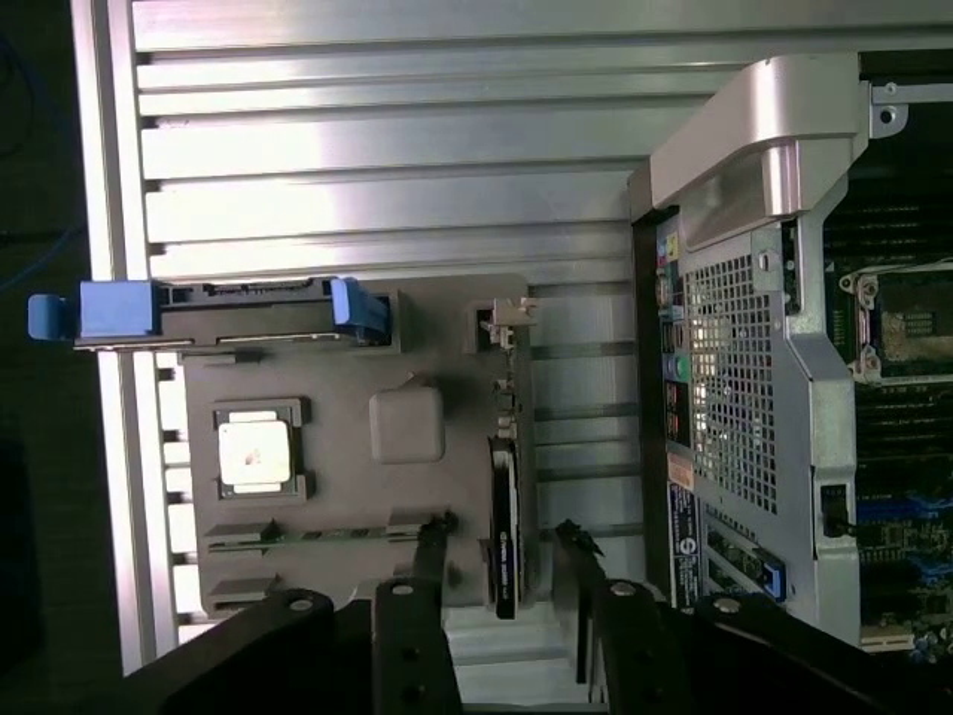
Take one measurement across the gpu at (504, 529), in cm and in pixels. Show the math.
Physical span ≈ 9.6 cm
Edges: (504, 438), (504, 618)
Apparent span = 618 − 438 = 180 px
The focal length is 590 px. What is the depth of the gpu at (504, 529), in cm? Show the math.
Depth = focal length × physical span / apparent span = 590 × 9.6 / 180 = 31.5 cm
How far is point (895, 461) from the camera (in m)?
0.372
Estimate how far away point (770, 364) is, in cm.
24.4
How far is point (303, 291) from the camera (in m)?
0.225
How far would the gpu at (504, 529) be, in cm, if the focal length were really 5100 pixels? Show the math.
Depth = focal length × physical span / apparent span = 5100 × 9.6 / 180 = 272.0 cm
